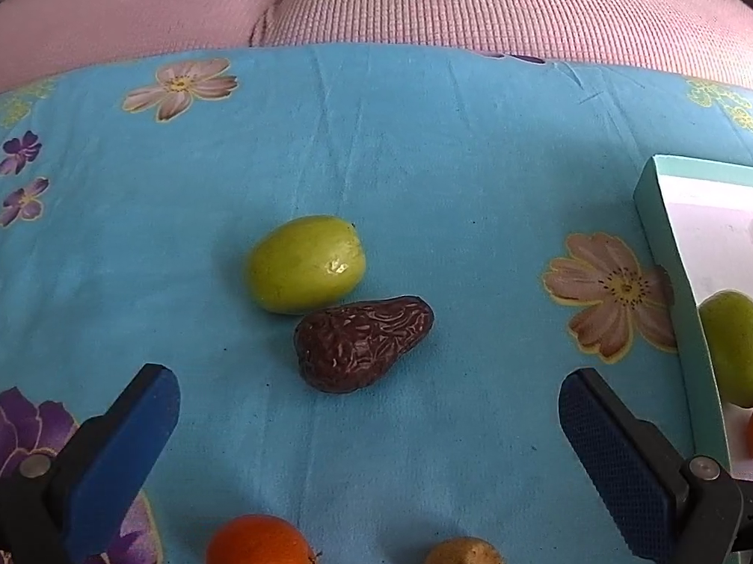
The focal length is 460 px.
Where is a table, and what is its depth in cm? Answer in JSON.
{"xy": [433, 126], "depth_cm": 26.5}
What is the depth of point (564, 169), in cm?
24.2
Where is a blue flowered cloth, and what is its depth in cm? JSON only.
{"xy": [119, 276], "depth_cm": 20.3}
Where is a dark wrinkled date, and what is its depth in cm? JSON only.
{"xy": [362, 343], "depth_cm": 15.7}
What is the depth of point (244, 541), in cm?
10.7
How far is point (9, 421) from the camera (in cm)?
14.9
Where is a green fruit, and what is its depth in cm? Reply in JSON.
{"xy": [303, 264], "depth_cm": 17.6}
